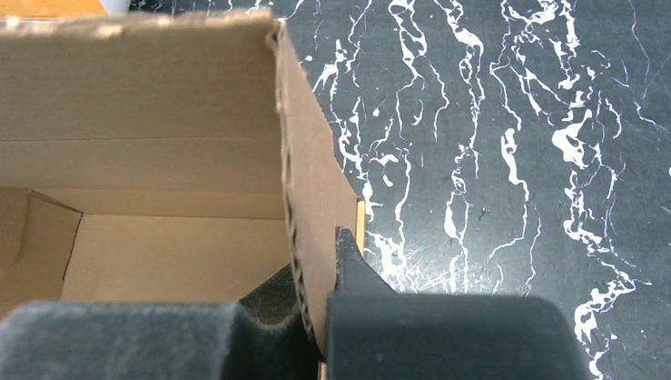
**Question:** I'm wondering how far the spot at pixel (x=528, y=127) is from the spot at pixel (x=281, y=47). (in cm)
**Answer:** Roughly 32.9 centimetres.

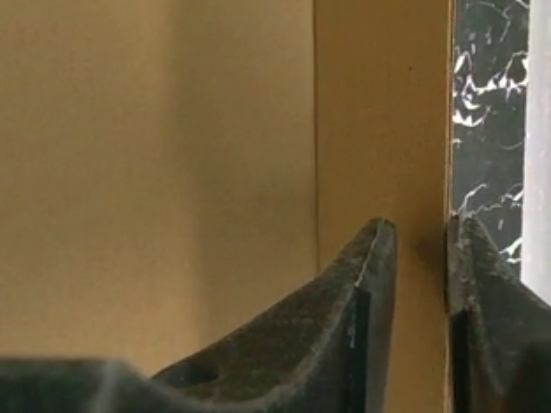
**Question:** I'm wondering how far the spot at pixel (x=474, y=260) is from the spot at pixel (x=83, y=347). (in cm)
**Answer:** Roughly 11.1 centimetres.

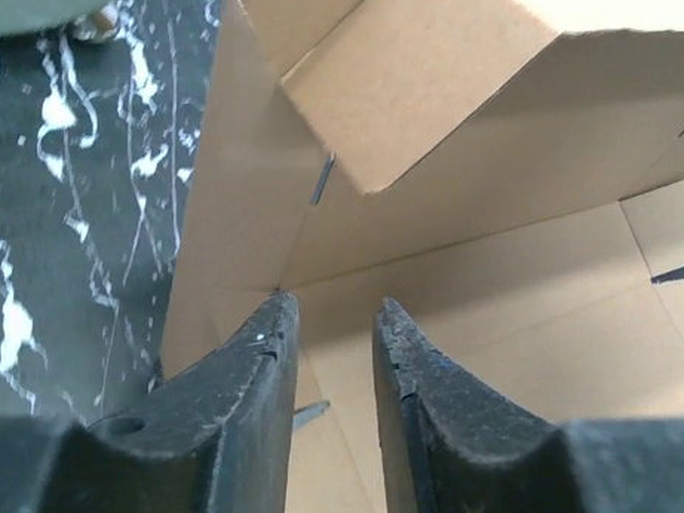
**Question:** I'm wondering how far the spot at pixel (x=661, y=11) is from the spot at pixel (x=58, y=200). (in cm)
**Answer:** Roughly 24.6 centimetres.

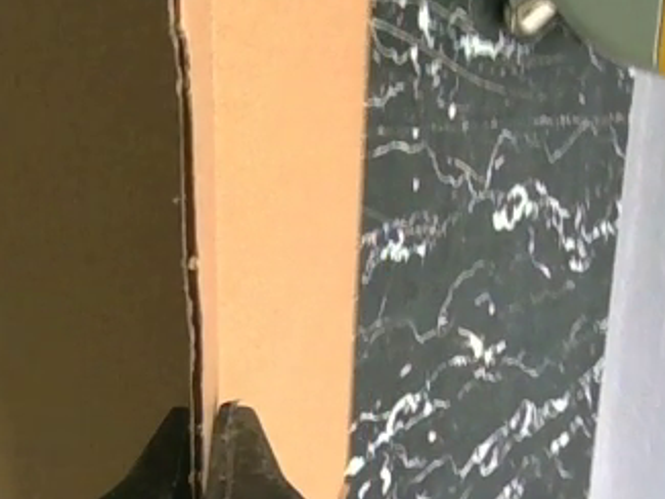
**Question:** I'm wondering how far the spot at pixel (x=535, y=336) is from the spot at pixel (x=621, y=144). (in cm)
**Answer:** Roughly 17.1 centimetres.

